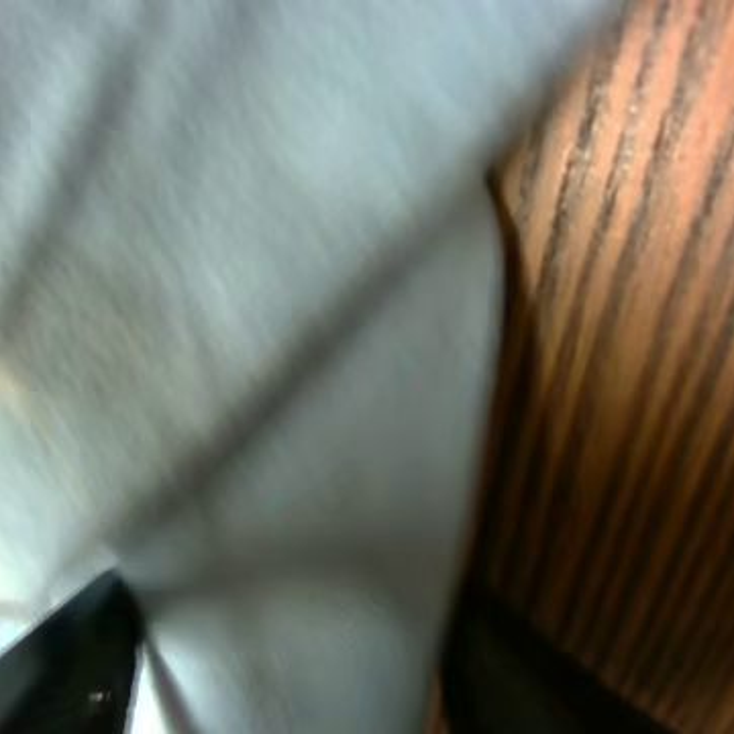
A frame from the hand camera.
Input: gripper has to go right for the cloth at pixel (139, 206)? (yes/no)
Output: No
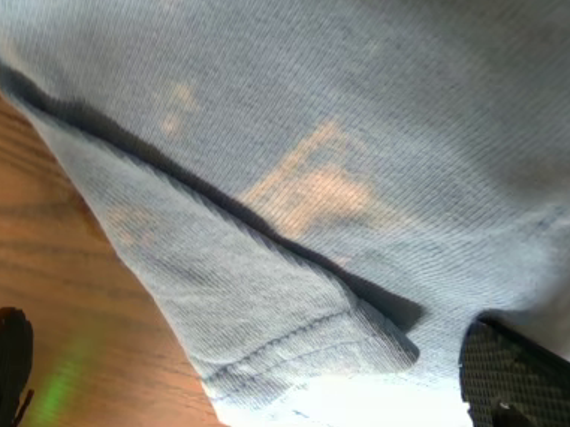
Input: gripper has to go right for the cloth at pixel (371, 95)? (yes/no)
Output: Yes
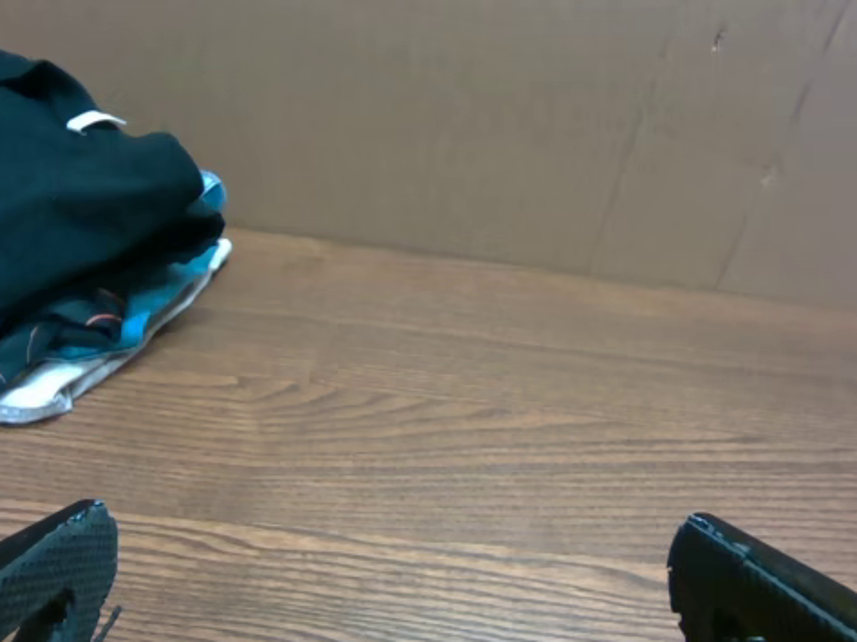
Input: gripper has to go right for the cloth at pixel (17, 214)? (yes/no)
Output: No
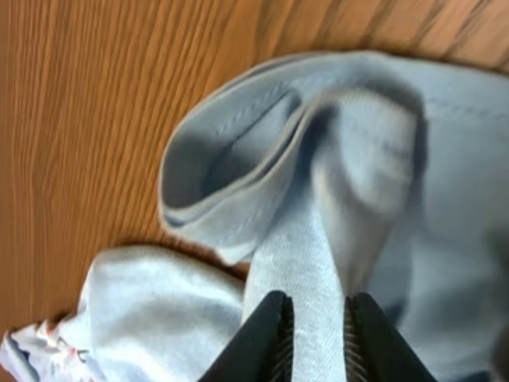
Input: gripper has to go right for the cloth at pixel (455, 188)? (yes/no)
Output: Yes
